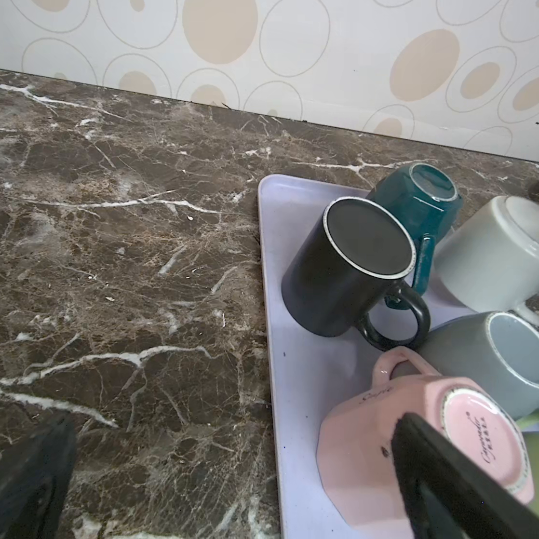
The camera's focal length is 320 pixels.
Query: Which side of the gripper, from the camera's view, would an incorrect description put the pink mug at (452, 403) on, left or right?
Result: left
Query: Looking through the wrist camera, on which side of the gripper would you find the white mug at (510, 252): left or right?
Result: right
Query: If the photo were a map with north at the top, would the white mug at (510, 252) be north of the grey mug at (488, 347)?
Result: yes
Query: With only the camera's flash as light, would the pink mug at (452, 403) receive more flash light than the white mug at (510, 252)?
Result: yes
